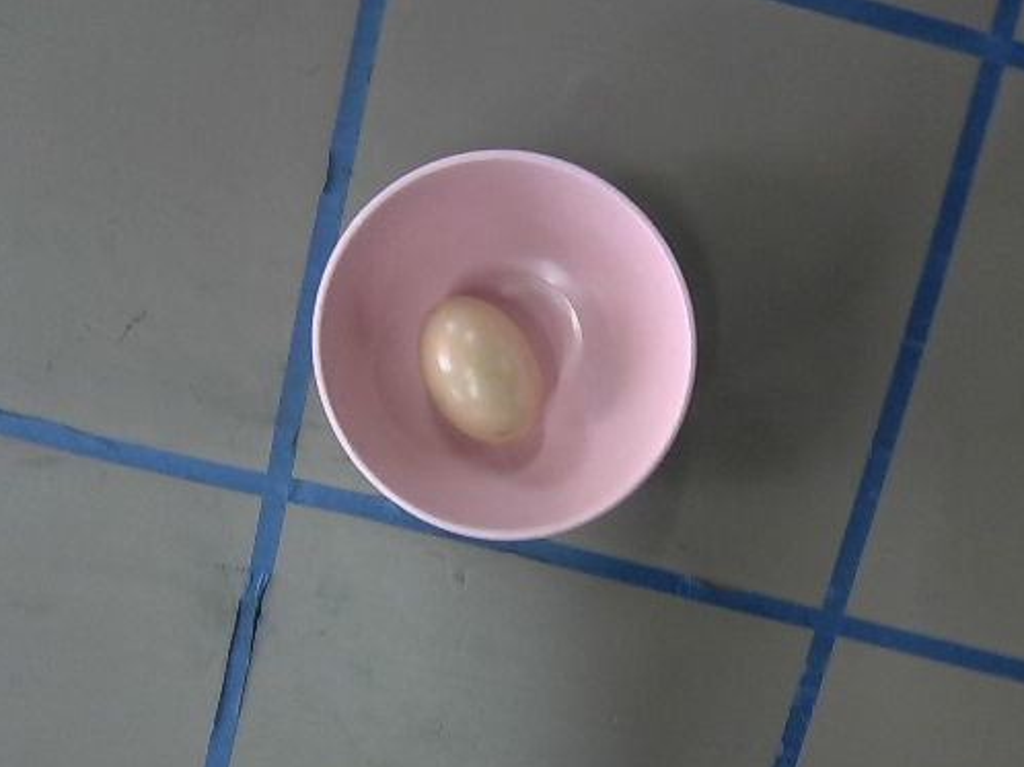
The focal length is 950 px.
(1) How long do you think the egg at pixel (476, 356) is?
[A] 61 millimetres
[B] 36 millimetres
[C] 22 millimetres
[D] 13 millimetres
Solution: A
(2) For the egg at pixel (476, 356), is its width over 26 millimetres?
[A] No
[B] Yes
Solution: B
